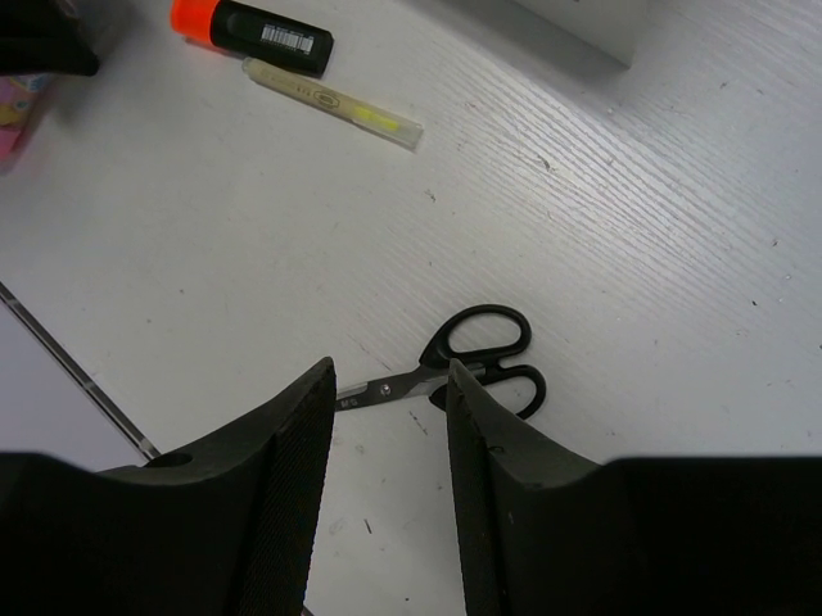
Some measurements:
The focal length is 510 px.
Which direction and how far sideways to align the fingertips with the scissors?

I need to move sideways to line up with the scissors, and the move is 16 millimeters right.

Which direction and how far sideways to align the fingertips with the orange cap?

I need to move sideways to line up with the orange cap, and the move is 124 millimeters left.

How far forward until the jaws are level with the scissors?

The axial distance from the jaws to the scissors is 66 millimeters.

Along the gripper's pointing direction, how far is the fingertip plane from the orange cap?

The approach depth from the fingertips to the orange cap is about 242 millimeters.

